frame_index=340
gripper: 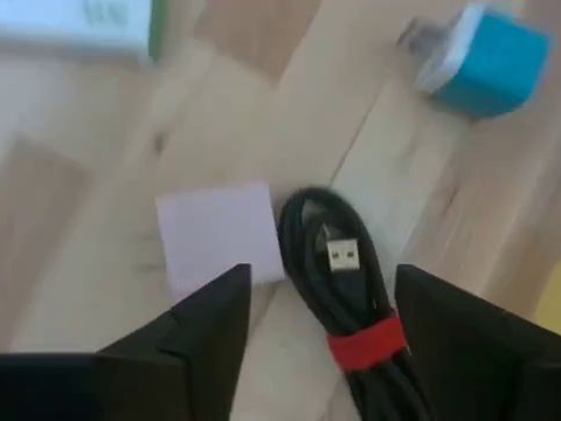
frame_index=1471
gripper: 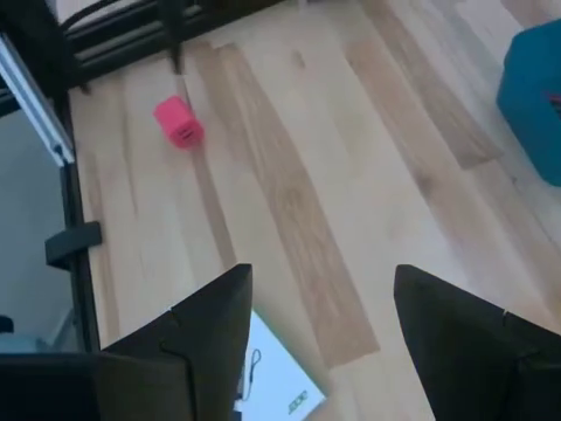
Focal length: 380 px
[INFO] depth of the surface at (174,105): 38.8 centimeters.
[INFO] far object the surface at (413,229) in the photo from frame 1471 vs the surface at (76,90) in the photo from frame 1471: The surface at (76,90) in the photo from frame 1471.
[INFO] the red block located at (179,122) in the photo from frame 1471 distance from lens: 38.1 centimeters.
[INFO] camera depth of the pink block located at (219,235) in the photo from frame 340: 14.2 centimeters.
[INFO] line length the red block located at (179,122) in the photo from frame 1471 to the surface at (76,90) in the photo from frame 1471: 19.1 centimeters.
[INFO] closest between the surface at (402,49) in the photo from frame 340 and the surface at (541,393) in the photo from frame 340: The surface at (541,393) in the photo from frame 340.
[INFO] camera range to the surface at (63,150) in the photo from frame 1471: 42.8 centimeters.
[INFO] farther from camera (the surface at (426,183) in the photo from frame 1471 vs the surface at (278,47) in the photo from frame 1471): The surface at (278,47) in the photo from frame 1471.
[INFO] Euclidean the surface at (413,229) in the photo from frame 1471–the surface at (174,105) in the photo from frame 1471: 26.2 centimeters.
